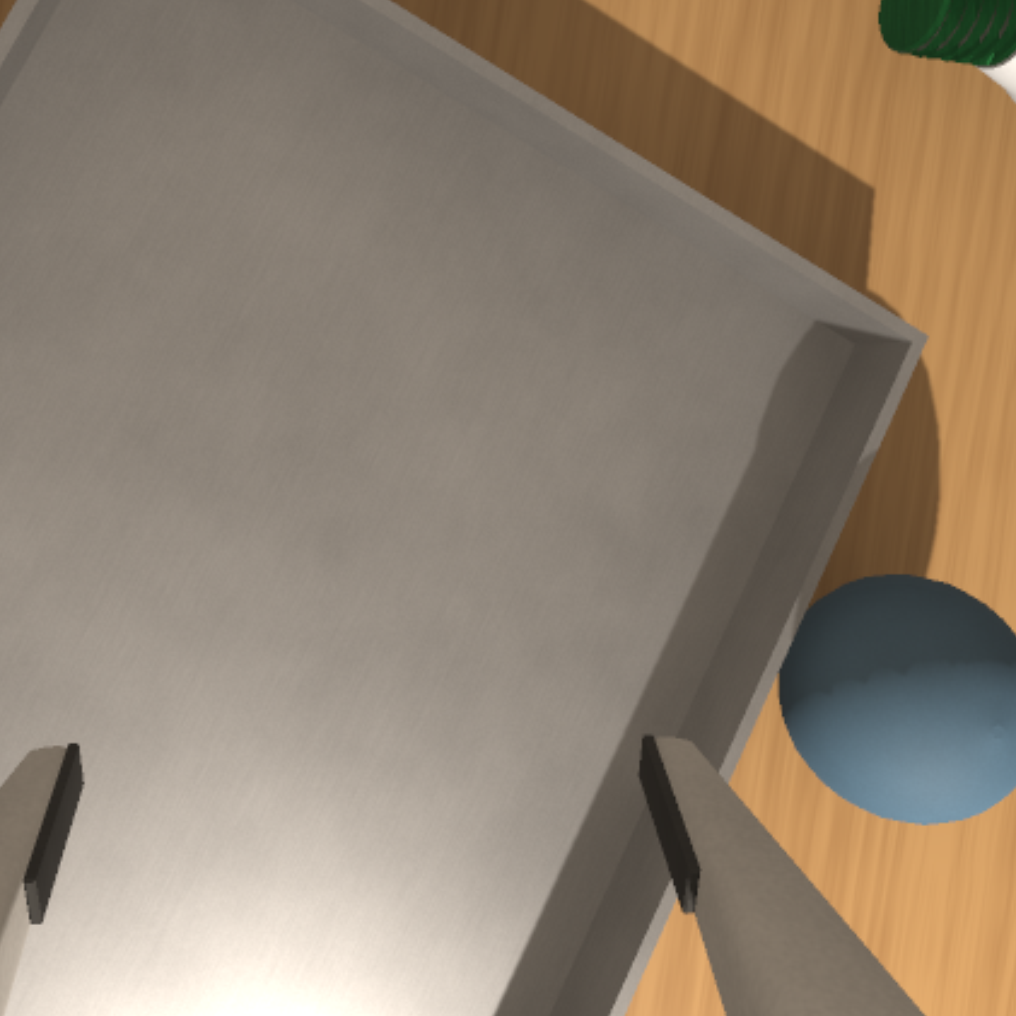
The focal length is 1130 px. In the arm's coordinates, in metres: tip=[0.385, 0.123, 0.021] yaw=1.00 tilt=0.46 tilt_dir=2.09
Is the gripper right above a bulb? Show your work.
Bulb: pixel (973, 18)
Spot straight below the gripper: (241, 586)
Error right in the image ≈ 0.171 m
Error up in the image ≈ 0.132 m
Image right, in the arm's axes = (cos(yaw), sin(yaw)) = (cos(1.00), sin(1.00)) = (0.540, 0.841)
Image up, in the arm's axes = (-sin(yaw), cos(yaw)) = (-0.841, 0.540)
Move = error right × image right + error up × image up = 0.171 × (0.540, 0.841) + 0.132 × (-0.841, 0.540) = (-0.019, 0.215) m
Goal = tip + move = (0.385, 0.123) + (-0.019, 0.215) = (0.366, 0.338) m
Distance to move = √((-0.019)² + 0.215²) = 0.216 m
Lined up (within 0.02 m)? 0.216 ≥ 0.02, so no
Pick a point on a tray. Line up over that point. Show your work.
Tray: pixel (266, 520)
Spot straight below the gripper: (241, 586)
Error right in the image ≈ 0.006 m
Error up in the image ≈ 0.015 m
Image right, in the arm's axes = (cos(yaw), sin(yaw)) = (cos(1.00), sin(1.00)) = (0.540, 0.841)
Image up, in the arm's axes = (-sin(yaw), cos(yaw)) = (-0.841, 0.540)
Move = error right × image right + error up × image up = 0.006 × (0.540, 0.841) + 0.015 × (-0.841, 0.540) = (-0.009, 0.013) m
Goal = tip + move = (0.385, 0.123) + (-0.009, 0.013) = (0.376, 0.136) m
Distance to move = √((-0.009)² + 0.013²) = 0.016 m
Lined up before moving (within 0.02 m)? 0.016 < 0.02, so yes
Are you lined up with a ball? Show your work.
Ball: pixel (911, 698)
Spot straight below the gripper: (241, 586)
Error right in the image ≈ 0.138 m
Error up in the image ≈ -0.022 m
Image right, in the arm's axes = (cos(yaw), sin(yaw)) = (cos(1.00), sin(1.00)) = (0.540, 0.841)
Image up, in the arm's axes = (-sin(yaw), cos(yaw)) = (-0.841, 0.540)
Move = error right × image right + error up × image up = 0.138 × (0.540, 0.841) + (-0.022) × (-0.841, 0.540) = (0.093, 0.104) m
Goal = tip + move = (0.385, 0.123) + (0.093, 0.104) = (0.478, 0.227) m
Distance to move = √(0.093² + 0.104²) = 0.140 m
Lined up (within 0.02 m)? 0.140 ≥ 0.02, so no
